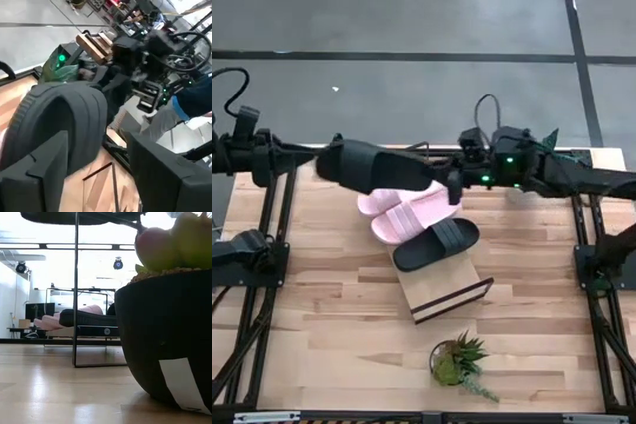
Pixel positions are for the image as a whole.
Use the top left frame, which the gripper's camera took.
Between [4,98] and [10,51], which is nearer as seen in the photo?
[4,98]

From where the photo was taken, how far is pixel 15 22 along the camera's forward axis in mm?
2914

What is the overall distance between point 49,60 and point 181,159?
58.8 centimetres

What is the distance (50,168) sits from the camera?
0.219 feet

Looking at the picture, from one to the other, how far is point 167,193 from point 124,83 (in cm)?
33.4

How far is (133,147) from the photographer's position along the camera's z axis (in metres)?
0.093

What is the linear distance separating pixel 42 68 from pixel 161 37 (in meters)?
0.382

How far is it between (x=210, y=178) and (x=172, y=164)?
1.2 cm

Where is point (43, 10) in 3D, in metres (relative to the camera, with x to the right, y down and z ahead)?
(-1.401, -2.148, 4.163)

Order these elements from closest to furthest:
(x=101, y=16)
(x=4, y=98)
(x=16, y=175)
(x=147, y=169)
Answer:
(x=16, y=175) → (x=147, y=169) → (x=4, y=98) → (x=101, y=16)

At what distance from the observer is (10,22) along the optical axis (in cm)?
282.0

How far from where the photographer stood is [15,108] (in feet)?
2.150

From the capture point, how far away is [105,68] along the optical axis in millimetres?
427

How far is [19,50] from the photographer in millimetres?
2484

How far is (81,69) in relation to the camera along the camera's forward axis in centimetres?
70.1

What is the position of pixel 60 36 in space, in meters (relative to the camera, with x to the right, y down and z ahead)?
(-0.938, -1.420, 3.833)

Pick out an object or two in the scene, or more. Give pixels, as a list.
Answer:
- wide black strap [62, 127]

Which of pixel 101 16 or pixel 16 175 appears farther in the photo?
pixel 101 16
